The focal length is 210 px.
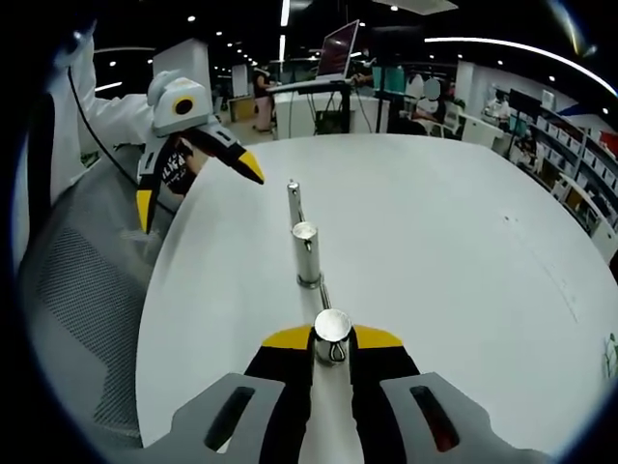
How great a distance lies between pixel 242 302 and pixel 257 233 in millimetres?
97

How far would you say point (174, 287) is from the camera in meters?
0.18

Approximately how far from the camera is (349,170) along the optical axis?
0.38 meters

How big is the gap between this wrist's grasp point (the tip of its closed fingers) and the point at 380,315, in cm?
6.5

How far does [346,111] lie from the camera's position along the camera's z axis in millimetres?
754

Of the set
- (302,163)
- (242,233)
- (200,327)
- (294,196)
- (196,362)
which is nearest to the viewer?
(196,362)

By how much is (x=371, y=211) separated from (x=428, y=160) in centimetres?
30.1

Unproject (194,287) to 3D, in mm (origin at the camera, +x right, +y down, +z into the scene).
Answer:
(-138, 55, 187)

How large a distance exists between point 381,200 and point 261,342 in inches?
9.91

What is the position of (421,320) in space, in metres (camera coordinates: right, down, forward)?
(0.091, 0.076, 0.160)

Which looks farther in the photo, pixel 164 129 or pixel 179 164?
pixel 179 164

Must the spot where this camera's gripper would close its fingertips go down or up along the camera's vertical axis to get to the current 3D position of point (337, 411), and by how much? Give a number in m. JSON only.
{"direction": "down", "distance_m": 0.064}

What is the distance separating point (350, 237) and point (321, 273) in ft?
0.22

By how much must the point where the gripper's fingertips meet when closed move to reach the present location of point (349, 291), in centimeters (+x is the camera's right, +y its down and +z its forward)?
(2.2, -1.0, 6.2)

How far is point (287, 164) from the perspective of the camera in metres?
0.41

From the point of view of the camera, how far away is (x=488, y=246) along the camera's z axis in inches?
8.79

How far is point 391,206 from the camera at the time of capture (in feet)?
0.95

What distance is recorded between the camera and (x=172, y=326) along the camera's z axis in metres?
0.15

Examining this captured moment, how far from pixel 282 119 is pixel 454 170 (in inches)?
75.04

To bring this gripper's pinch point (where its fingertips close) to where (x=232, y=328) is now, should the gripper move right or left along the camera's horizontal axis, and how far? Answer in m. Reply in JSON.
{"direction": "left", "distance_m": 0.084}

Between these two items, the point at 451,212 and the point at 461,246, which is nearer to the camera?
the point at 461,246

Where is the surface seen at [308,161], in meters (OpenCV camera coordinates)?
(-0.028, -0.158, 0.413)

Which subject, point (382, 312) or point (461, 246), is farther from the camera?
point (461, 246)

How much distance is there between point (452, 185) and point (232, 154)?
0.40 meters

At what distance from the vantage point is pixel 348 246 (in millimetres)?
232

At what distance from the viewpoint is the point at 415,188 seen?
335 millimetres

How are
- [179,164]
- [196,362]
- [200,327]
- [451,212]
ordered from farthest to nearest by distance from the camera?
[179,164], [451,212], [200,327], [196,362]
